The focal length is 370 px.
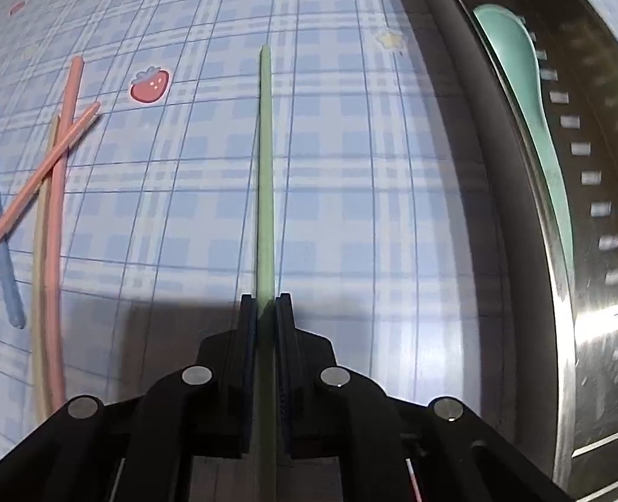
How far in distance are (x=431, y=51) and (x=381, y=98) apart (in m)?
0.04

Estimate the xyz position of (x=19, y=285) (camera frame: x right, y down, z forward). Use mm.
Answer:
(-145, 22, 145)

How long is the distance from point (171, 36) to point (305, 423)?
219 millimetres

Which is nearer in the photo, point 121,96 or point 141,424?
point 141,424

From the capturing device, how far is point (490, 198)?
0.14 metres

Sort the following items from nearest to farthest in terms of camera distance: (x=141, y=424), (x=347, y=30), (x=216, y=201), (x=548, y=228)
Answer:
(x=141, y=424) < (x=548, y=228) < (x=216, y=201) < (x=347, y=30)

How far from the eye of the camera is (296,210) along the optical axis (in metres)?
0.14

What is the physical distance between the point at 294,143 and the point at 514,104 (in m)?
0.09

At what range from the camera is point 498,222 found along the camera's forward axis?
0.446ft

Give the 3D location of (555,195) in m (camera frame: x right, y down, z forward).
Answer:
(0.093, -0.017, 0.114)

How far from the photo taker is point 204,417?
0.230 ft

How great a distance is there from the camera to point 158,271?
0.14 metres

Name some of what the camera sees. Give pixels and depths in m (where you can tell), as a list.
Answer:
- pale green chopstick [265, 170]: 0.152 m
- mint green spoon [523, 99]

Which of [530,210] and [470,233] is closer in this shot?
[530,210]

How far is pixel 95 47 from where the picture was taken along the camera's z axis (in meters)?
0.19

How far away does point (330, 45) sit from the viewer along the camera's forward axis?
0.17 metres

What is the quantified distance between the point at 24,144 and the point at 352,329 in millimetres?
219

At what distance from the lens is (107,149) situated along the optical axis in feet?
0.54
